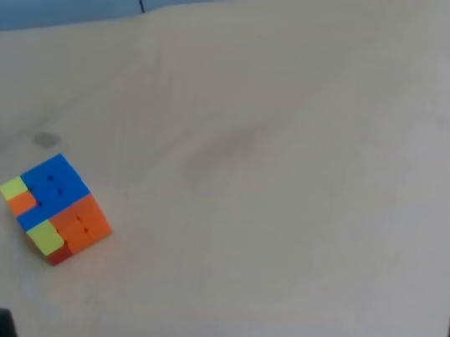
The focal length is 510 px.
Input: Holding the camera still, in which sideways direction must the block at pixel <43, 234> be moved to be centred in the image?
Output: right
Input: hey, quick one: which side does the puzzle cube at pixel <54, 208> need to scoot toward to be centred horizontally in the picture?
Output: right
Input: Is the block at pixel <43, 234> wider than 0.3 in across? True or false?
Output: True
